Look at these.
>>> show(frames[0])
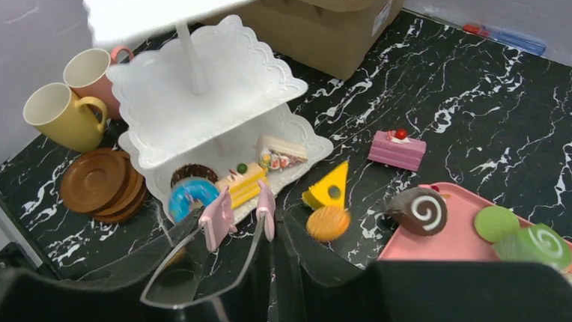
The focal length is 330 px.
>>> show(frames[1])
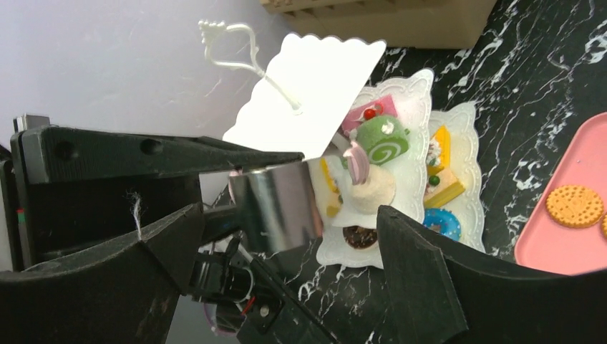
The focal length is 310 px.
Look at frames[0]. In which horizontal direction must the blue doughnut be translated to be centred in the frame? Right.
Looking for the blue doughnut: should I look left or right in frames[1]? Right.
